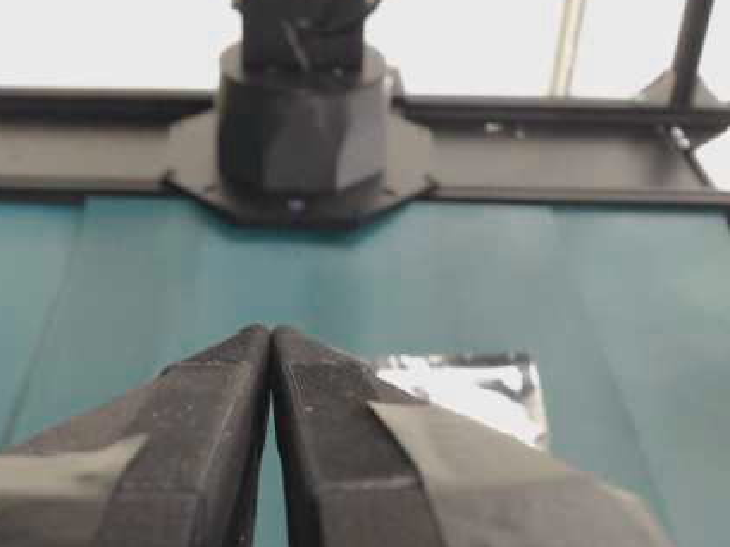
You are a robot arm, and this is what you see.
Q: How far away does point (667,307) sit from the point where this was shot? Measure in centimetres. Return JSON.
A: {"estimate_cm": 71.3}
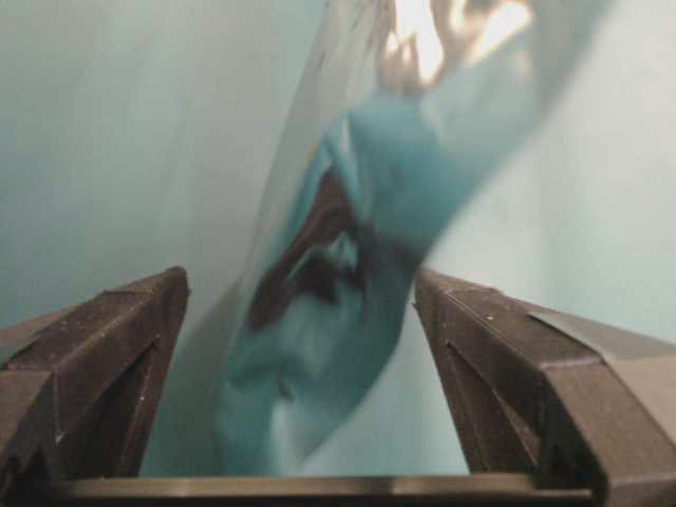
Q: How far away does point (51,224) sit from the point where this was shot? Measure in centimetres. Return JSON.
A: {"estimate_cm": 20.3}
